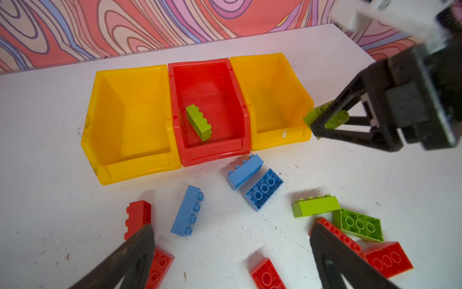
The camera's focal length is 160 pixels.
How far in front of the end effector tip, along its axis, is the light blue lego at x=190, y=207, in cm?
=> 11.1
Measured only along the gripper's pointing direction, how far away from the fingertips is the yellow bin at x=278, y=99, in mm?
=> 320
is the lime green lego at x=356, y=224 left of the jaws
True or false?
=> False.
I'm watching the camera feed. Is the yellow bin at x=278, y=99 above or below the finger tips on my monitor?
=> Above.
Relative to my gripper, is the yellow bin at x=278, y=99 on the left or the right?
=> right
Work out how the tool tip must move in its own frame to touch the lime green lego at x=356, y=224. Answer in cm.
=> right by 19.7, down by 13.4 and forward by 10.9
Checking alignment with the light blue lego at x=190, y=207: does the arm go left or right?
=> left
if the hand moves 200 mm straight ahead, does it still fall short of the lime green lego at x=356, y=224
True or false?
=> False.
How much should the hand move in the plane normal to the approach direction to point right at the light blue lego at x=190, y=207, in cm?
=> left by 6.0 and down by 9.8
